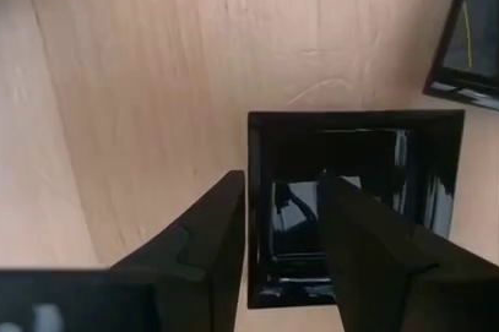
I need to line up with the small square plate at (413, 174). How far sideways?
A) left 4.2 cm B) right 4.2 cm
B

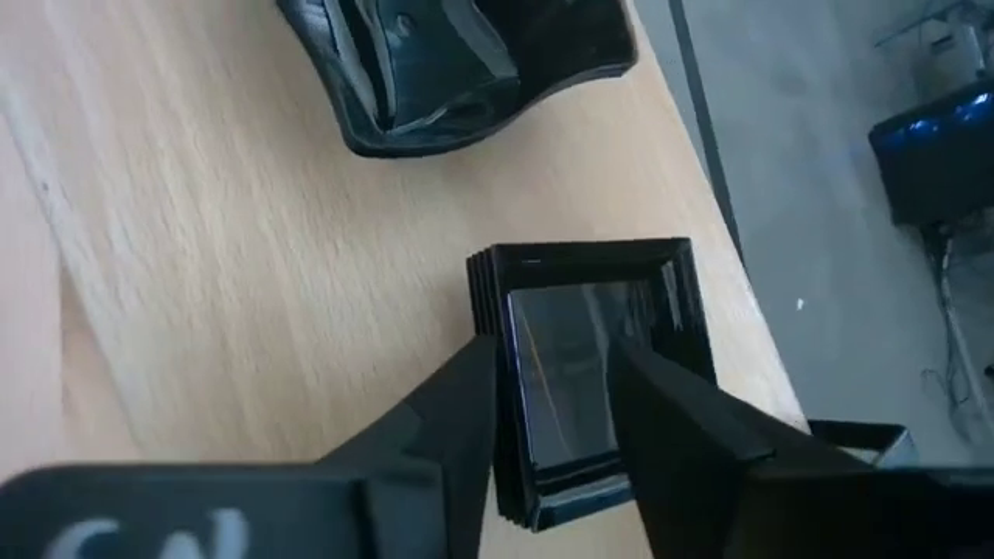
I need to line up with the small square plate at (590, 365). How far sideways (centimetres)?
Right 1.2 cm.

